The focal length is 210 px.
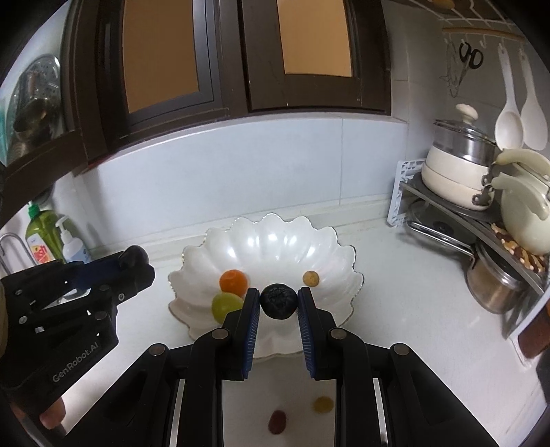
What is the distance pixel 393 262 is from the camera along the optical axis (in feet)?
1.23

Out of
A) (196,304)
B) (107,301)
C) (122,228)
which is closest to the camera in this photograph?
(107,301)

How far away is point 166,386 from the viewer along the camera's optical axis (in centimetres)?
4.9

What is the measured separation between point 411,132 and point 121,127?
727mm

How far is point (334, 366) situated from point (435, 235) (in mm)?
391

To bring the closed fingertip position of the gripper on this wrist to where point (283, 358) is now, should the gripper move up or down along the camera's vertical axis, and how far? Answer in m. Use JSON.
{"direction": "down", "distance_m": 0.126}

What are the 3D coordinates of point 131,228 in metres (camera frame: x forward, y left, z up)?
(0.394, 0.327, 0.018)

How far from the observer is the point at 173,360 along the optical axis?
61 mm

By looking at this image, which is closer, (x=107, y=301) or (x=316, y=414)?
(x=107, y=301)

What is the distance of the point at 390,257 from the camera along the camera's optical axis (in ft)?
1.27

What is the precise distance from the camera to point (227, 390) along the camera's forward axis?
0.700 feet

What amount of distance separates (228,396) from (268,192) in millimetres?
364

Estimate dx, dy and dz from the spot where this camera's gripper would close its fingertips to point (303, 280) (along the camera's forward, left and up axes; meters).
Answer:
(0.215, -0.041, -0.036)

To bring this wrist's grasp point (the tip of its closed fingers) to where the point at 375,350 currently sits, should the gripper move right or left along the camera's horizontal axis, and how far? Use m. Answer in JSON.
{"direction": "right", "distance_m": 0.036}

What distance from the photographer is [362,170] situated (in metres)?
0.44

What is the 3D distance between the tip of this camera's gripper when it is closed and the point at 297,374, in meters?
0.17

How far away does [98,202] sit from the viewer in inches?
13.24

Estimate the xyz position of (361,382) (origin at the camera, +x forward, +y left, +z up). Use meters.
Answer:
(0.048, -0.025, -0.043)

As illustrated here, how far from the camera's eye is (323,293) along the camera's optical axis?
31.5cm

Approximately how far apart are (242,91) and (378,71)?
336mm

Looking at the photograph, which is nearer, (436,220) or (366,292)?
(366,292)

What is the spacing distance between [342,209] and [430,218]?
9.28 inches

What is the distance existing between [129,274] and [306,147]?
367 millimetres

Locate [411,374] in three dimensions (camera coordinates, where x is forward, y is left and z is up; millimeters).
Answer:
(47, -43, -45)

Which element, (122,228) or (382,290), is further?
(122,228)

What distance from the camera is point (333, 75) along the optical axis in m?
0.36

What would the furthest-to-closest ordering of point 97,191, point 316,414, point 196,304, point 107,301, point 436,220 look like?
point 436,220 → point 97,191 → point 196,304 → point 316,414 → point 107,301
